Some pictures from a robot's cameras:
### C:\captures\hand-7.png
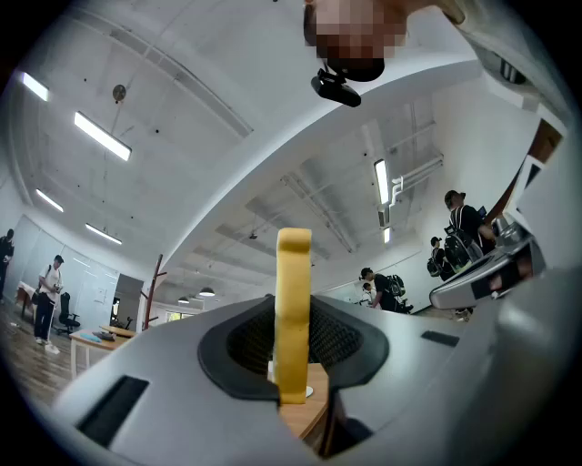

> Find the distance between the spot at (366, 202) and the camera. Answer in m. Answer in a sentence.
The distance from the camera to the spot at (366, 202) comes out to 3.45 m.
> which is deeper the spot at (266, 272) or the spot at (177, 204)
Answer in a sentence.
In terms of distance to the camera, between the spot at (266, 272) and the spot at (177, 204) the larger belongs to the spot at (266, 272).
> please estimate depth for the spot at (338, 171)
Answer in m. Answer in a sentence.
The distance between the lens and the spot at (338, 171) is 2.58 m.
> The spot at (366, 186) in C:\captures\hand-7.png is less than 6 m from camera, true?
yes
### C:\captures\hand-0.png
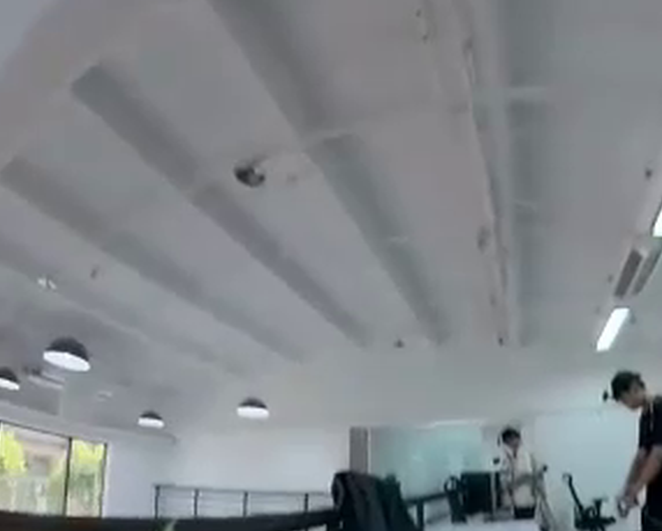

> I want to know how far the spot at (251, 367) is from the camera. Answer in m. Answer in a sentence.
The spot at (251, 367) lies at roughly 7.18 m from the camera.
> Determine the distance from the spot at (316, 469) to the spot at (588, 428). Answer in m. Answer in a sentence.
The direct distance between the spot at (316, 469) and the spot at (588, 428) works out to 4.92 m.
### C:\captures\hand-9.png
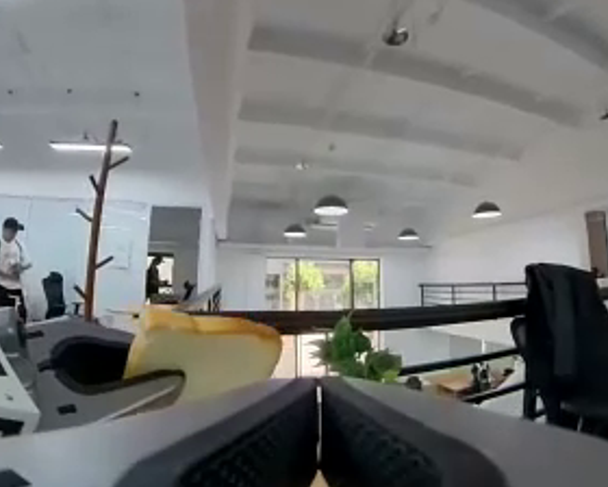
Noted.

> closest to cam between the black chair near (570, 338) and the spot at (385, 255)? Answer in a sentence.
Weighing the black chair near (570, 338) against the spot at (385, 255) for camera distance, the nearer is the black chair near (570, 338).
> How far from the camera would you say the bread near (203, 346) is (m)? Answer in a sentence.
Measured from the camera, the bread near (203, 346) is 0.23 m away.
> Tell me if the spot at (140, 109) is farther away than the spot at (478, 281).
no
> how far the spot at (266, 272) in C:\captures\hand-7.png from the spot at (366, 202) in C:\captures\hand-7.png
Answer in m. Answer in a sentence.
Measured in 3D, the distance from the spot at (266, 272) in C:\captures\hand-7.png to the spot at (366, 202) in C:\captures\hand-7.png is 5.25 m.
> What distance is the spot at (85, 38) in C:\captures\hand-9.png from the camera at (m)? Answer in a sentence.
The camera is separated from the spot at (85, 38) in C:\captures\hand-9.png by 2.91 m.
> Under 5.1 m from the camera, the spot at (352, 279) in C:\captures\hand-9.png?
no
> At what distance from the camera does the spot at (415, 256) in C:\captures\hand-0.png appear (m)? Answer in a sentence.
From the look of it, the spot at (415, 256) in C:\captures\hand-0.png is 4.11 m from the camera.
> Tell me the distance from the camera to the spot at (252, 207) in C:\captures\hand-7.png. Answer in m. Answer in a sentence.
Along the camera's viewing axis, the spot at (252, 207) in C:\captures\hand-7.png is 3.10 m out.
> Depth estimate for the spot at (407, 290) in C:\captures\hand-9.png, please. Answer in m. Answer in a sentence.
The depth of the spot at (407, 290) in C:\captures\hand-9.png is 6.73 m.
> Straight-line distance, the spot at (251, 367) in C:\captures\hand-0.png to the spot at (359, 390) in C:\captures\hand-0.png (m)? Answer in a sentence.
distance from the spot at (251, 367) in C:\captures\hand-0.png to the spot at (359, 390) in C:\captures\hand-0.png is roughly 2.32 m
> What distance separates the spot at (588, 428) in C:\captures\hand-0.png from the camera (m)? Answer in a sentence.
Looking through the camera, the spot at (588, 428) in C:\captures\hand-0.png is about 3.87 m away.
